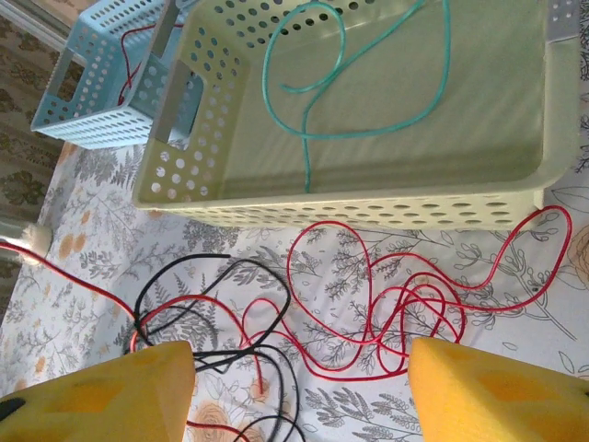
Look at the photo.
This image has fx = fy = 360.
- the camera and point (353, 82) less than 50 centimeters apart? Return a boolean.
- true
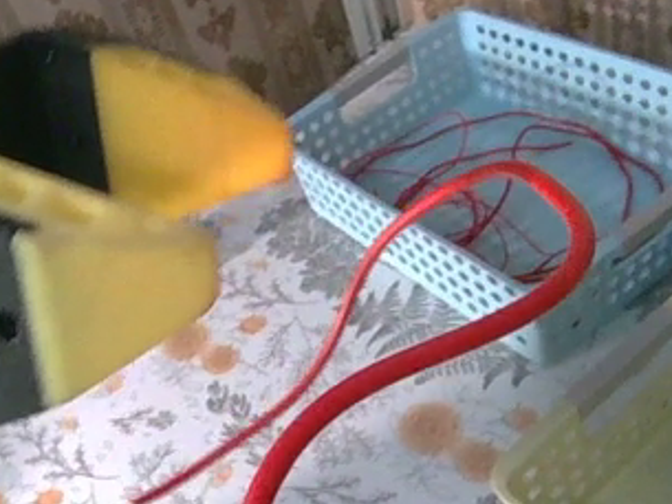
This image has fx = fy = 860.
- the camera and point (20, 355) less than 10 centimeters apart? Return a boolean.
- false
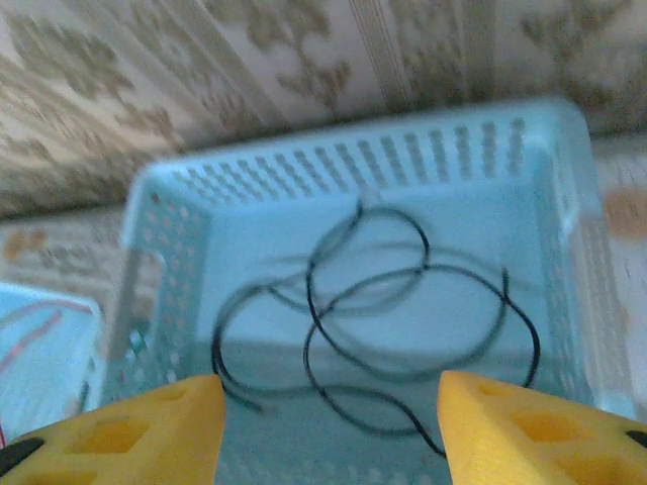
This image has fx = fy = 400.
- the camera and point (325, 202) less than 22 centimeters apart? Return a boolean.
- false
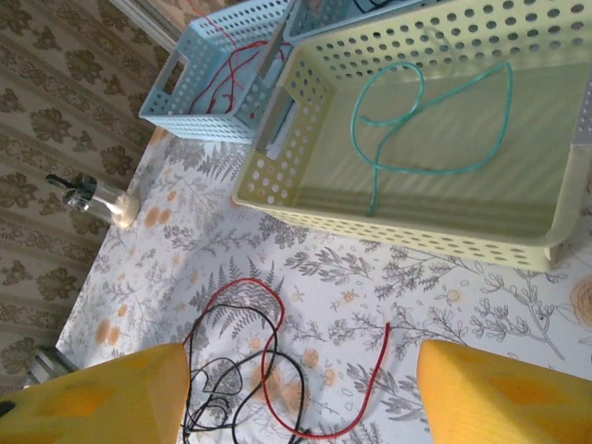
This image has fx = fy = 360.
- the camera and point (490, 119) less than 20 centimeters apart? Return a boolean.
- false
